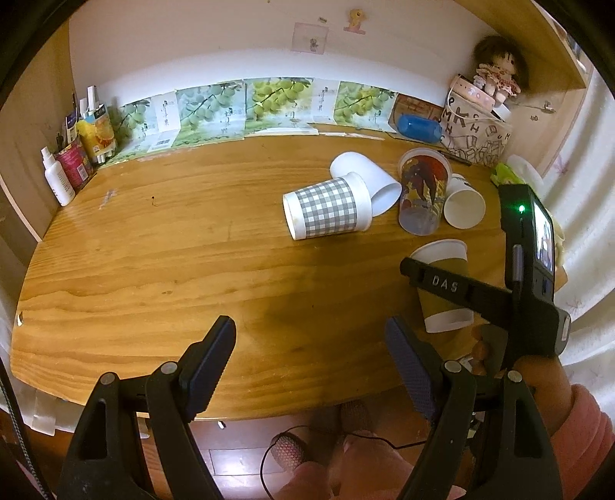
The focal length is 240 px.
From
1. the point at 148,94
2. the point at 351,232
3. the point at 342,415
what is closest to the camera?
the point at 351,232

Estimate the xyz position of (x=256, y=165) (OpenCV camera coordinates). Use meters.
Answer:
(-0.084, -0.149, 0.357)

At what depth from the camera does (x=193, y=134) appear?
411mm

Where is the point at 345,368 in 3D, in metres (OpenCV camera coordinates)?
(0.034, 0.101, 0.198)

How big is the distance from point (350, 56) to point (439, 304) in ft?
1.698

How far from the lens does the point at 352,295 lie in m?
0.242

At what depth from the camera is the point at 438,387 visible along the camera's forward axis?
6.3 cm

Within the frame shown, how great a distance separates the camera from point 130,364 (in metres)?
0.165

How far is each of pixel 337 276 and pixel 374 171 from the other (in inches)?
5.76

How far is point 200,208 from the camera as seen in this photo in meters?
0.291

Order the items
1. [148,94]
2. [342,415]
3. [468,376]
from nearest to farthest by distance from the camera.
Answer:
[468,376] < [148,94] < [342,415]

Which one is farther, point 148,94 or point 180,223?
point 148,94

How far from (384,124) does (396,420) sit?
3.480ft

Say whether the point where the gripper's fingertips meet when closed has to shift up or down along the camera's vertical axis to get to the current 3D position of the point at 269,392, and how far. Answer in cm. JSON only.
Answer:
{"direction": "down", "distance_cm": 8.2}

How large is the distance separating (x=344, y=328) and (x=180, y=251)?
202mm

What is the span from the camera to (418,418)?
2.489ft

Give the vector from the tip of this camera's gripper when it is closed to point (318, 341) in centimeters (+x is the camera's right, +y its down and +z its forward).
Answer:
(0.9, 4.3, 8.0)

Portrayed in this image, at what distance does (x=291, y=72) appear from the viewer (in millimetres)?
391

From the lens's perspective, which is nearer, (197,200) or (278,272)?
(278,272)

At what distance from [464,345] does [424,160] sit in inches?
9.98

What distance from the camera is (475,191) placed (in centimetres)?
28.0

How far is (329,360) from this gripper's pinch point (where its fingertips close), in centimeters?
9.4

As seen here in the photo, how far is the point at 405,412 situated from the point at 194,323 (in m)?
0.972

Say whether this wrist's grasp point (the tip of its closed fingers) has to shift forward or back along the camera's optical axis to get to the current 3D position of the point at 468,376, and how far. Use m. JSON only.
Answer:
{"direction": "back", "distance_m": 0.068}

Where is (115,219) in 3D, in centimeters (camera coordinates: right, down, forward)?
(-28.8, -5.6, 26.4)

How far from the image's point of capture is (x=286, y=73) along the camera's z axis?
39.1 cm

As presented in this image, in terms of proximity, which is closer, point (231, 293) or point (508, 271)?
point (508, 271)
